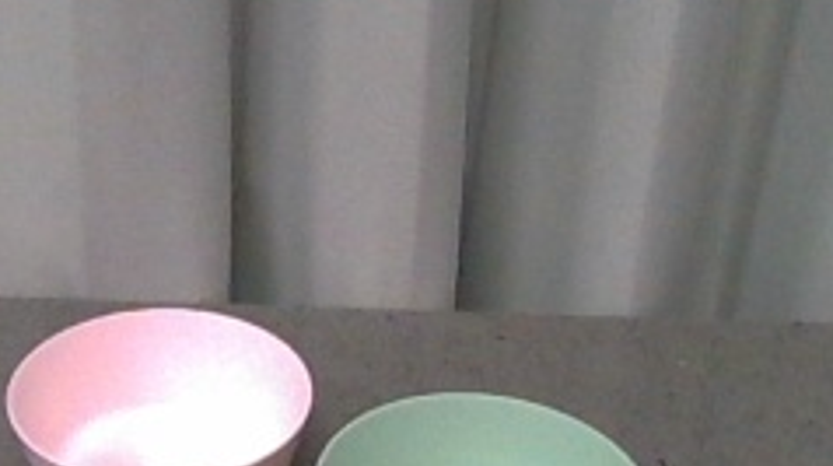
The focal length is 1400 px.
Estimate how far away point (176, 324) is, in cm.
60.3
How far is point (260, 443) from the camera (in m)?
0.57
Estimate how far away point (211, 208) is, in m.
0.69
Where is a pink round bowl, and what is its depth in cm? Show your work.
Location: (155, 415)
Opposite edges: (15, 430), (299, 430)
Size in pixels = 299 - 15 = 284 px
Real size ≈ 11.3 cm
Distance = focal length · real size / size in pixels = 1400 · 11.3 / 284 = 55.7 cm
